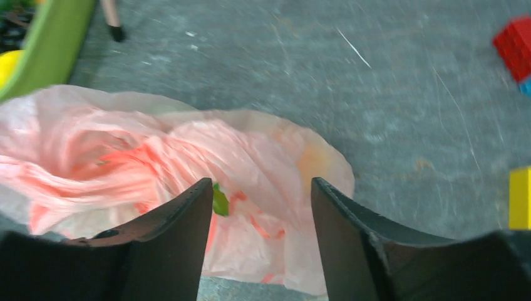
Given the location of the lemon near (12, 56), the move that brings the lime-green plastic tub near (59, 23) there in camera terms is 4.7 centimetres left, 5.2 centimetres down and 1.8 centimetres back.
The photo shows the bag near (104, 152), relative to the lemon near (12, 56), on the right.
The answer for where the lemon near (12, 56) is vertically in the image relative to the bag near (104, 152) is up.
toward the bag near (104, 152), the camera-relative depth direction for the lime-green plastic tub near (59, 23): closer
